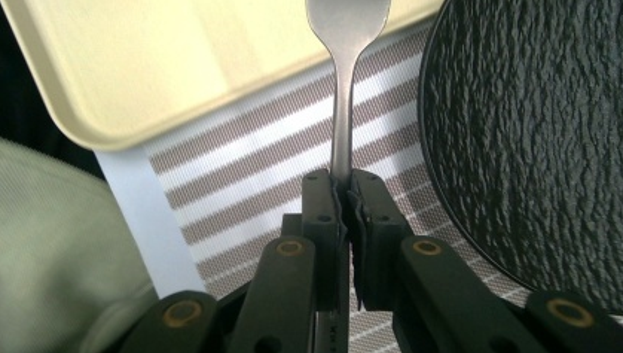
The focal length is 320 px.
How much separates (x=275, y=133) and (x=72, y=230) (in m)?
0.137

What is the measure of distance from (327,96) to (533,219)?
0.425 feet

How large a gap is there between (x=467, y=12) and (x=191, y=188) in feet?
0.581

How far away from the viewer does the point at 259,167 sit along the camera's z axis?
0.619 ft

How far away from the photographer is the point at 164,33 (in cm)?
18.7

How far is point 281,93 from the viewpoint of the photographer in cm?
18.7

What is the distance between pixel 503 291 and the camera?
0.606 feet

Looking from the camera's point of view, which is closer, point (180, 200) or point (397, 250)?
point (397, 250)

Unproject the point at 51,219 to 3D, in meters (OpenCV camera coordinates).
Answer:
(-0.157, 0.026, 0.194)

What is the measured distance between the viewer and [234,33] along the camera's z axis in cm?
18.6

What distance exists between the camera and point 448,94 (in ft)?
0.545

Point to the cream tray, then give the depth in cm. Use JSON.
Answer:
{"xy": [146, 64], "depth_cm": 18.8}

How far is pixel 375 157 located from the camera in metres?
0.187

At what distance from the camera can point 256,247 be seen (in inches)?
7.49

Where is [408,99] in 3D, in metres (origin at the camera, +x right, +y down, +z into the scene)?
(0.055, -0.044, 0.185)

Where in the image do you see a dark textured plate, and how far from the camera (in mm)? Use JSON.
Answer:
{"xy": [533, 137], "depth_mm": 173}

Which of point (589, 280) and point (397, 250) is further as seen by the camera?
point (589, 280)

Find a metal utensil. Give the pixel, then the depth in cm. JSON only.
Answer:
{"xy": [342, 87], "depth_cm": 9.6}

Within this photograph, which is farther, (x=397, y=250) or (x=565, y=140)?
(x=565, y=140)

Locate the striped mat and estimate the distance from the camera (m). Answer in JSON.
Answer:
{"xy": [243, 182], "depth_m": 0.189}

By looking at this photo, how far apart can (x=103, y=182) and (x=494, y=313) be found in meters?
0.213
